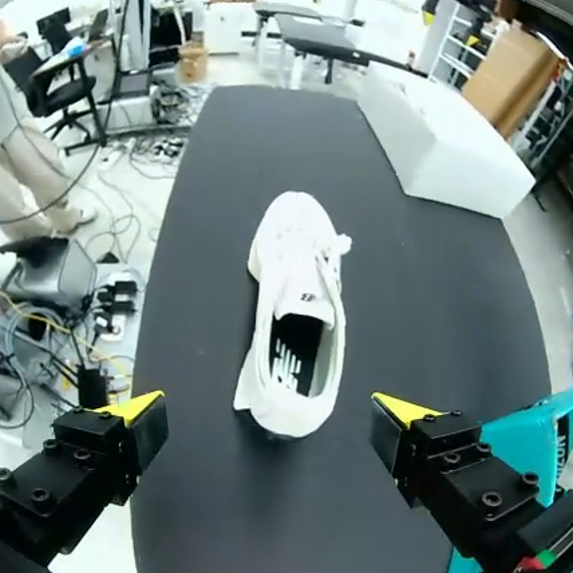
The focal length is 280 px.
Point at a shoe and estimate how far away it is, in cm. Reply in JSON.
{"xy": [289, 376], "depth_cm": 26.4}
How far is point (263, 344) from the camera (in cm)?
22.6
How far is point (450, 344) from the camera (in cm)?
33.8
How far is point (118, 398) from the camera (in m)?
0.831
